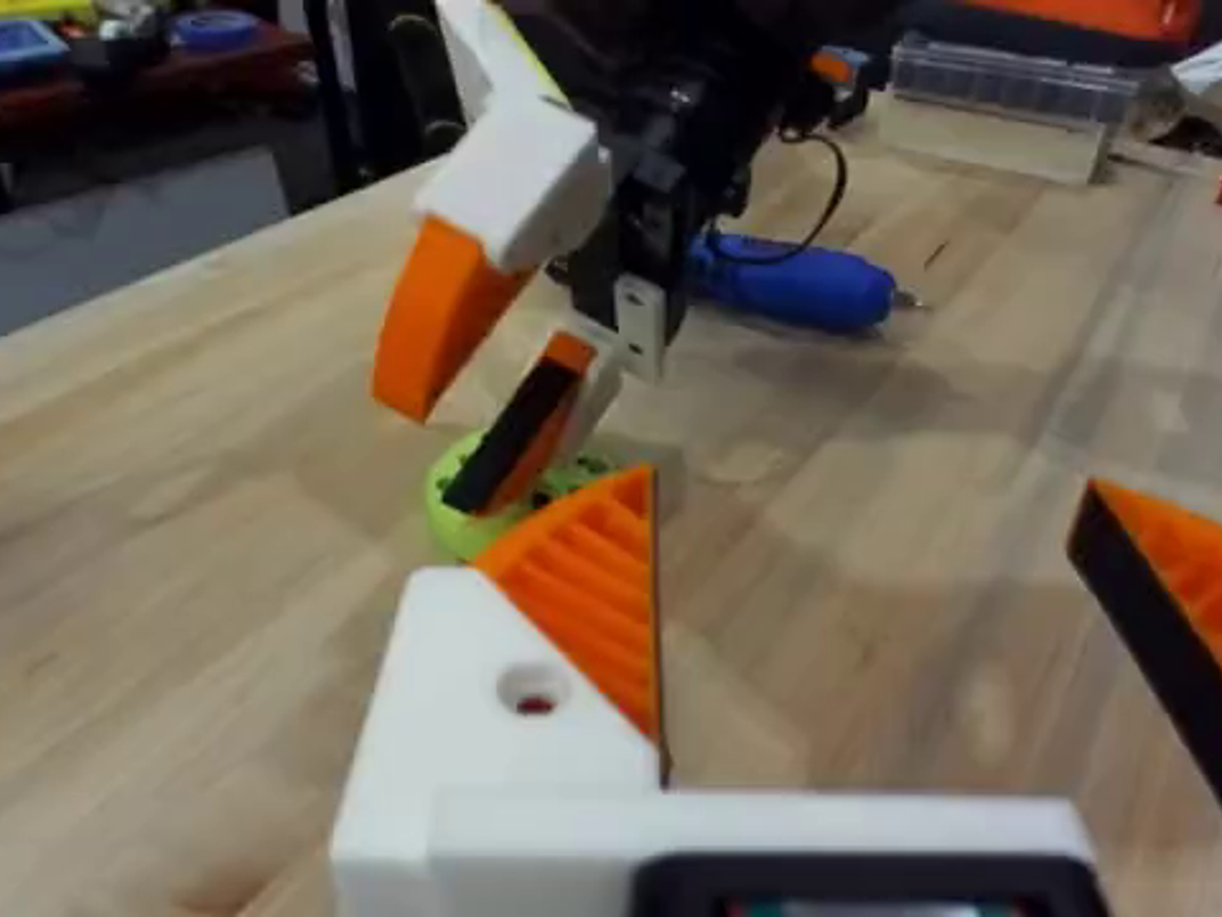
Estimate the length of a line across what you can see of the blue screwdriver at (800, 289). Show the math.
Real size ~ 4.7 cm
Edges: (793, 324), (809, 247)
Size in the image = sqrt((809 - 793)**2 + (324 - 247)**2) = 79 px
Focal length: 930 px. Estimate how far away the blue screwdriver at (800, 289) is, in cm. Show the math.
Distance = focal length * real size / size in the image = 930 * 4.7 / 79 = 55.3 cm
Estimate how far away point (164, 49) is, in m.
1.33
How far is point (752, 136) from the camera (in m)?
0.37
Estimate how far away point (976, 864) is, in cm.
10.3
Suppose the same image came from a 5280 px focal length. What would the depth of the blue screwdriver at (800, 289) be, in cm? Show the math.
Distance = focal length * real size / size in the image = 5280 * 4.7 / 79 = 314.1 cm
